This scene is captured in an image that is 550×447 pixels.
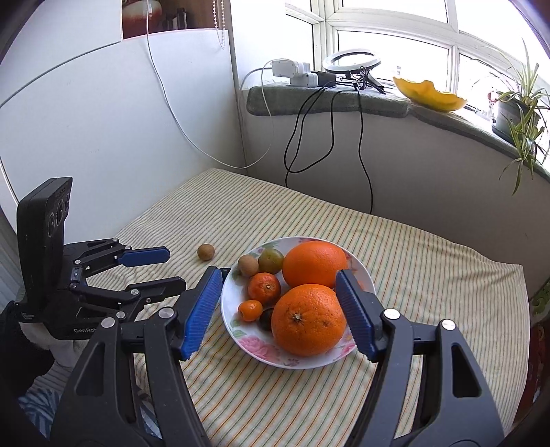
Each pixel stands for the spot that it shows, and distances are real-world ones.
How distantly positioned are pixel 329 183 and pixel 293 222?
223mm

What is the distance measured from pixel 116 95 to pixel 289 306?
468 mm

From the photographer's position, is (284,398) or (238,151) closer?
(284,398)

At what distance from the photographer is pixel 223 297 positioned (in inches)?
8.89

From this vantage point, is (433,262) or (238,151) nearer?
(433,262)

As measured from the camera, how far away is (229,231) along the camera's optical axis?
1.190 ft

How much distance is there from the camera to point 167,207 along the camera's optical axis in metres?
0.43

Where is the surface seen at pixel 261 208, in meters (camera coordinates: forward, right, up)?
(0.399, -0.029, 0.016)

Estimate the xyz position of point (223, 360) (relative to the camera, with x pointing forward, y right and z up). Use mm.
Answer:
(191, -59, -159)

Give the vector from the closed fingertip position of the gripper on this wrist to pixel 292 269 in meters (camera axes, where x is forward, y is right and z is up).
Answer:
(0.101, 0.016, -0.021)

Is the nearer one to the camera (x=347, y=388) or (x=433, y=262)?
(x=347, y=388)

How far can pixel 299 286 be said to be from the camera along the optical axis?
0.660 ft

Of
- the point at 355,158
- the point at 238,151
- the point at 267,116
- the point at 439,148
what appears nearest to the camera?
the point at 439,148

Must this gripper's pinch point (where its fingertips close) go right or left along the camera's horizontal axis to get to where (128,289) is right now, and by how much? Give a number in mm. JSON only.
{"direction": "left", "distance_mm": 121}

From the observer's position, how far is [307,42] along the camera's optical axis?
0.83 metres

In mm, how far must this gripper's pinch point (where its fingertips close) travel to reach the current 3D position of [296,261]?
104

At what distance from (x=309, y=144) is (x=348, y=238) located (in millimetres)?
275

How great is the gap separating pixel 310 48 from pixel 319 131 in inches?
32.55

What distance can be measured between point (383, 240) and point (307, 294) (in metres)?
0.20

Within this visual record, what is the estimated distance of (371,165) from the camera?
17.68 inches

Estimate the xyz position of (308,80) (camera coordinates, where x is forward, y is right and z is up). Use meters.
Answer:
(0.448, 0.079, 0.342)

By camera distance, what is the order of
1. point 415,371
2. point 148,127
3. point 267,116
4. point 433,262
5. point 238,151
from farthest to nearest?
point 238,151, point 267,116, point 148,127, point 433,262, point 415,371

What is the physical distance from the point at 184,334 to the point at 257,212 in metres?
0.33

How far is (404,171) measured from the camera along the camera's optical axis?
1.335 feet

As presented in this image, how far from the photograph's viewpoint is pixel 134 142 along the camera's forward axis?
356 mm

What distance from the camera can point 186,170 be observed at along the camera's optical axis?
505mm

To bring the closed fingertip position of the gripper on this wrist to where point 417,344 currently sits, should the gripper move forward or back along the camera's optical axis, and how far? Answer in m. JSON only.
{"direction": "back", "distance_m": 0.072}
